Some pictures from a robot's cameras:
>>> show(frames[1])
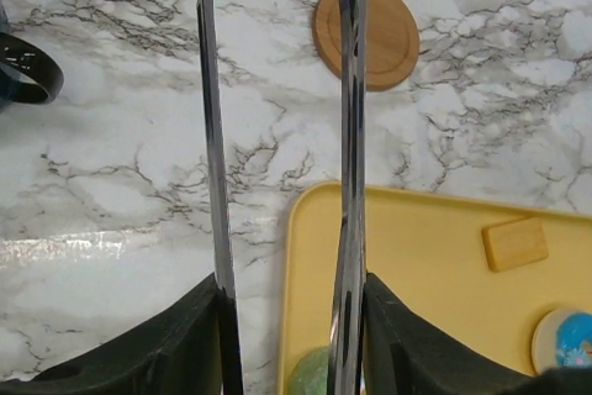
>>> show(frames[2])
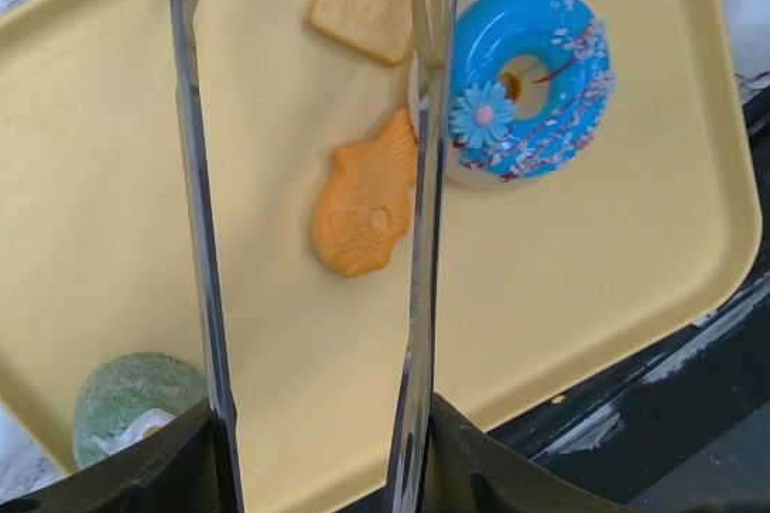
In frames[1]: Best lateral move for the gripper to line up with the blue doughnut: right.
